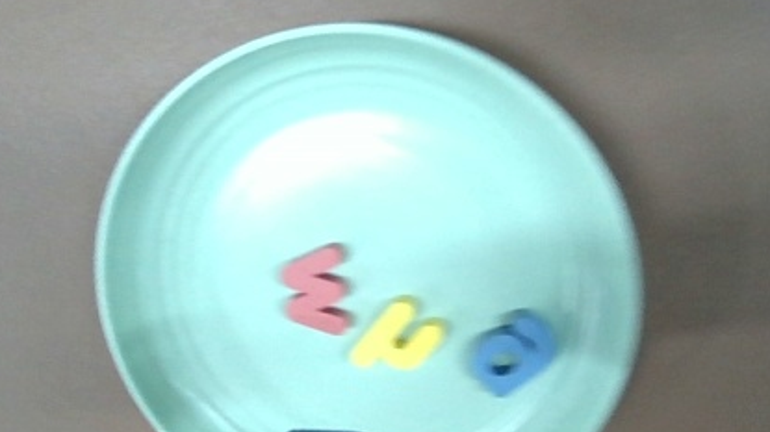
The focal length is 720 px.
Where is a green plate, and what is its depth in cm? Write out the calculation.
Pixel: (396, 145)
Endpoints: (101, 222), (640, 319)
Apparent size = √((640 − 101)² + (319 − 222)²) = 548 px
True size ≈ 19.8 cm
Depth = focal length × true size ÷ apparent size = 720 × 19.8 ÷ 548 = 26.0 cm
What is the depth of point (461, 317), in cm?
27.9
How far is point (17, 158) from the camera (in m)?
0.293
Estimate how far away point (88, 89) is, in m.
0.279
